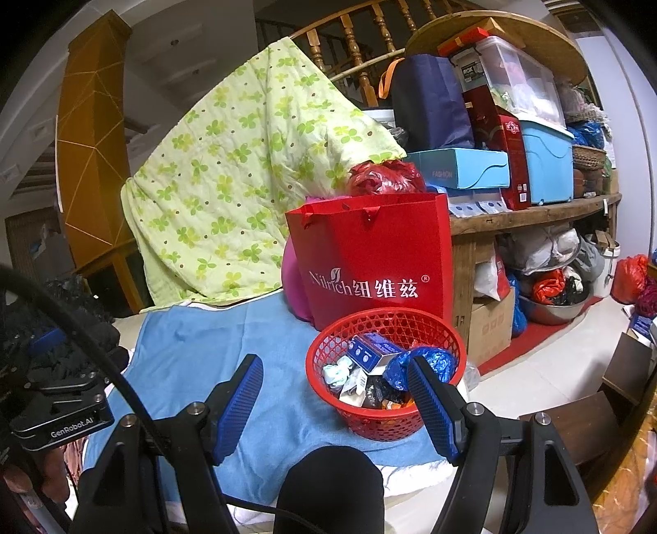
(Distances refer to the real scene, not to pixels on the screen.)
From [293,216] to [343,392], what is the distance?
0.365m

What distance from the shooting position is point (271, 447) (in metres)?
0.373

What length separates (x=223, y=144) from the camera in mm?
1078

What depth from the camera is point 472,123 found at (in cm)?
60.8

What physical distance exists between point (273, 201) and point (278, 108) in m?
0.471

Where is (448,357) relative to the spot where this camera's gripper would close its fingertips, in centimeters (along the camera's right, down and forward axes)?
(15.8, 5.7, 18.3)

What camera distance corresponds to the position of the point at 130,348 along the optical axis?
2.627ft

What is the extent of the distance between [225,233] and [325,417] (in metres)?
1.085

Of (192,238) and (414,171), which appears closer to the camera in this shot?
(414,171)

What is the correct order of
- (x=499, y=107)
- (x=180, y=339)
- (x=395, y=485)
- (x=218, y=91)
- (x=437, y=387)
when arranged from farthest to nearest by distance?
(x=218, y=91) → (x=180, y=339) → (x=499, y=107) → (x=395, y=485) → (x=437, y=387)

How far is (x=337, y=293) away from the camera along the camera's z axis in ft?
1.743

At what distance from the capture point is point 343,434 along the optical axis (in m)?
0.370

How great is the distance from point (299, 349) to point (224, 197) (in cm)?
94.8

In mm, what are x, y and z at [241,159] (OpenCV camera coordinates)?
(-471, -670, 1116)

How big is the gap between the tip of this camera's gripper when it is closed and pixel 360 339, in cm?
30.9

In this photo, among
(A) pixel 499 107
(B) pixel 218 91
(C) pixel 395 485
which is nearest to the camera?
(C) pixel 395 485

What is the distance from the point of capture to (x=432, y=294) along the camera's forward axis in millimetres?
427

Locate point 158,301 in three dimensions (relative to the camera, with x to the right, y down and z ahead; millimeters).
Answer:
(-1014, 71, 1217)

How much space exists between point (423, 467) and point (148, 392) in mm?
731

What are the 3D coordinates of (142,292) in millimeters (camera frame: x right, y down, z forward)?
(-1080, 20, 1137)

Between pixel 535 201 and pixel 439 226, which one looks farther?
pixel 535 201

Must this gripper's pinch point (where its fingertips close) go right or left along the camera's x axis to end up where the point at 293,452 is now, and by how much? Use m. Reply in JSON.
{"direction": "left", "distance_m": 0.068}

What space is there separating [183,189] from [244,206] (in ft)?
1.229

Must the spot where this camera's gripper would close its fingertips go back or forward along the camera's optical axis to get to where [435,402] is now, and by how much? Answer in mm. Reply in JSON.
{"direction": "back", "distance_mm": 49}

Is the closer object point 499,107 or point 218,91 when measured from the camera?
point 499,107

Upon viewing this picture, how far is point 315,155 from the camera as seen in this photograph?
2.685 feet

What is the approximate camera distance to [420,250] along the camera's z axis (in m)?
0.396
